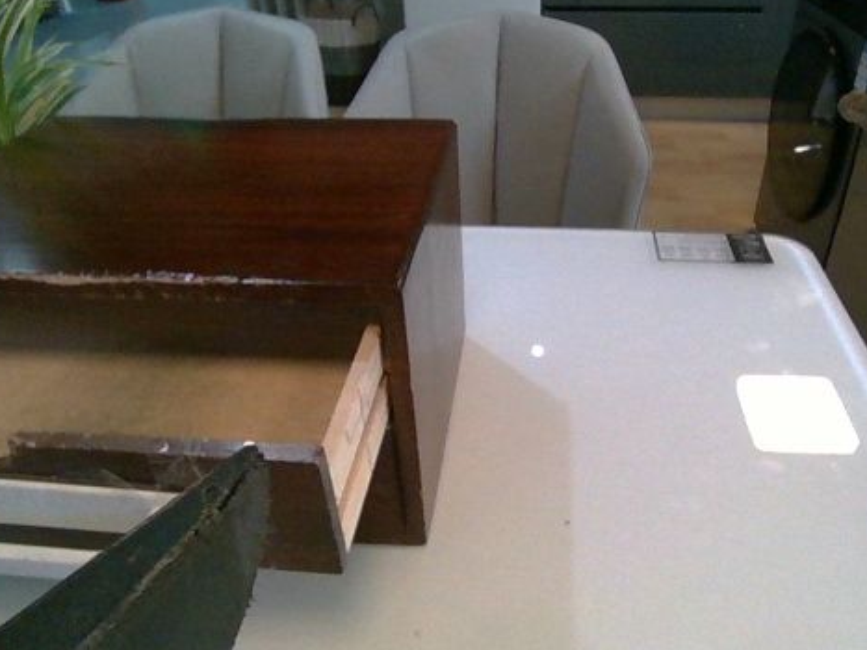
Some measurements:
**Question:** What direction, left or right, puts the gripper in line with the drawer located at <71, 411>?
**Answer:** left

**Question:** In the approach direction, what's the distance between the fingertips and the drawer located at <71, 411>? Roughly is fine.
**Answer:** roughly 0.26 m

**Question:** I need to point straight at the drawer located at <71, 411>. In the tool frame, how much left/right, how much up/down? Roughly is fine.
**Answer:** left by 0.26 m and down by 0.19 m

